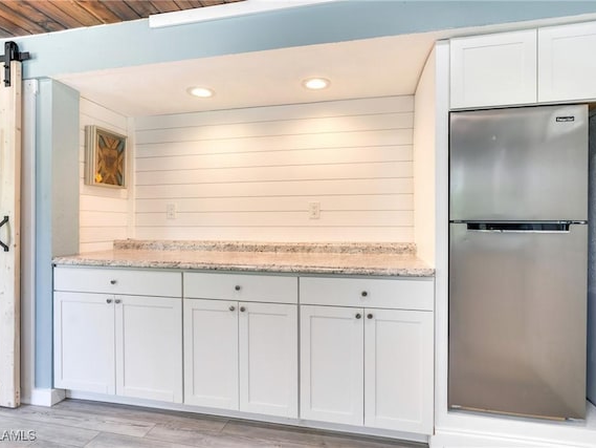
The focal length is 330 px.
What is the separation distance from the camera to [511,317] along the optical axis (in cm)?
151

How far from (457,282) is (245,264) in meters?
1.05

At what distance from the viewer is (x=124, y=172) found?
2620 mm

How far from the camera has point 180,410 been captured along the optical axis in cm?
193

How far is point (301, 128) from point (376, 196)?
29.2 inches

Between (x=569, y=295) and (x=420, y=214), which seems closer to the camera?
(x=569, y=295)

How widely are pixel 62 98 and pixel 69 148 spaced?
30cm

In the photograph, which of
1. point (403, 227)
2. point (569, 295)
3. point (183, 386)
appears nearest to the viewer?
point (569, 295)

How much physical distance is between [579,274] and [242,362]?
5.45 ft

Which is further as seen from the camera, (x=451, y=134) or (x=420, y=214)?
(x=420, y=214)

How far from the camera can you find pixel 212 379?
5.89 feet

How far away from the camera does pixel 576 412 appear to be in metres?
1.48

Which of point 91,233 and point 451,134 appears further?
point 91,233

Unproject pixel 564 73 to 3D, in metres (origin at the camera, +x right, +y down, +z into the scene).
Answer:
(1.18, -0.67, 1.46)

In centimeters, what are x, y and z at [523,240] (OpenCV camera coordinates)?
(102, 8, 149)

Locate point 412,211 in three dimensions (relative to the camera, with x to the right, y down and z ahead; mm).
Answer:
(788, -87, 2268)

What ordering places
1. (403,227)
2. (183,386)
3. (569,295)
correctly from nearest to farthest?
(569,295)
(183,386)
(403,227)

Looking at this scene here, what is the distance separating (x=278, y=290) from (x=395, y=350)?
65cm

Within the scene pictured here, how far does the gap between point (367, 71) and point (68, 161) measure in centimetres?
193

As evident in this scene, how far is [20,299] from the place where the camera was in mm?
1993

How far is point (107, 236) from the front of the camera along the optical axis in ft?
8.21

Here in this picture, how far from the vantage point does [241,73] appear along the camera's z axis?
192 cm

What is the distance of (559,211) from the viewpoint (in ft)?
4.82
